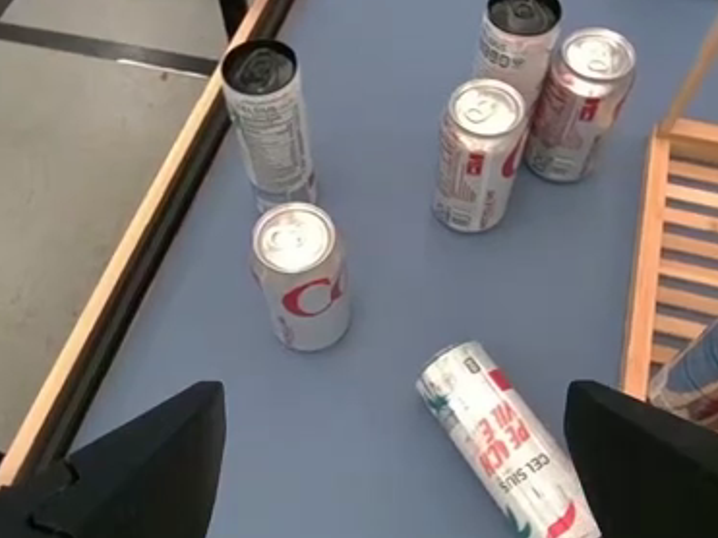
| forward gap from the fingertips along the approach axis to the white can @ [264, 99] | 0.351 m. |
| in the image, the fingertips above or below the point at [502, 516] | Above. |
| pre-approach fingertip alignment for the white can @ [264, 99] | Left 0.061 m; up 0.038 m. |
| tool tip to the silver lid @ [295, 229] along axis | 0.317 m. |
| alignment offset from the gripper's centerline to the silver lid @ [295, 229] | Left 0.039 m; down 0.044 m. |
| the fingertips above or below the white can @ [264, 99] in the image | Below. |
